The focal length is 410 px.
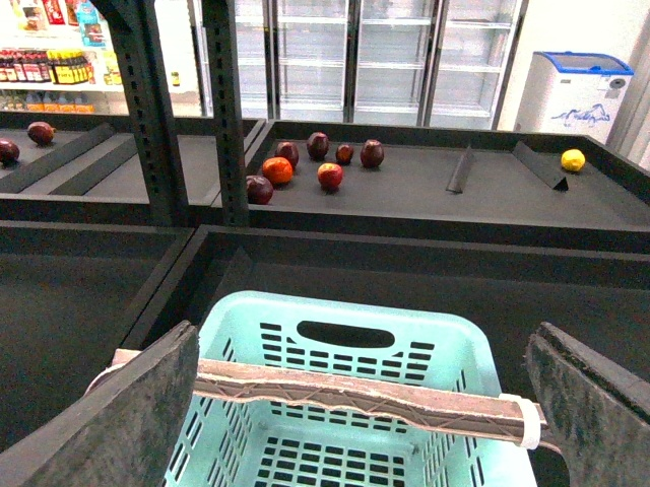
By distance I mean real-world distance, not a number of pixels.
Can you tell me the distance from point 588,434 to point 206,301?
0.705m

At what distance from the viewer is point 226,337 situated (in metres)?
0.445

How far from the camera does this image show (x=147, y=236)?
83.8 cm

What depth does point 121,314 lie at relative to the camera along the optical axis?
2.342 feet

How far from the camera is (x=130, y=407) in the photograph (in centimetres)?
7.1

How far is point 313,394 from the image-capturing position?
0.255 meters

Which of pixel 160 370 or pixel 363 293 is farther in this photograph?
pixel 363 293

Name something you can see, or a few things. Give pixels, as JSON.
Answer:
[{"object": "mint shopping basket", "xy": [346, 336]}, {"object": "chest freezer", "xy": [580, 85]}]

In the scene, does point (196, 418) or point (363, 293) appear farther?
point (363, 293)

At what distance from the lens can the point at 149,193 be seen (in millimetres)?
824

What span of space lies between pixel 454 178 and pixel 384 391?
1155 mm

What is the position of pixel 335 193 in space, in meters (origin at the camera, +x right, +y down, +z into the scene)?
(0.032, -0.162, 1.195)

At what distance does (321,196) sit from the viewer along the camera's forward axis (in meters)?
1.171

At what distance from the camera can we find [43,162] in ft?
4.174

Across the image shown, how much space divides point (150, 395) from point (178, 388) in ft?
0.039

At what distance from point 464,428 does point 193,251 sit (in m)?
0.622

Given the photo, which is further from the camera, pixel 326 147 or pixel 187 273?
pixel 326 147

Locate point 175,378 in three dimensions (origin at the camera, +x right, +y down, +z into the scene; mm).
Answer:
(-32, 28, 86)
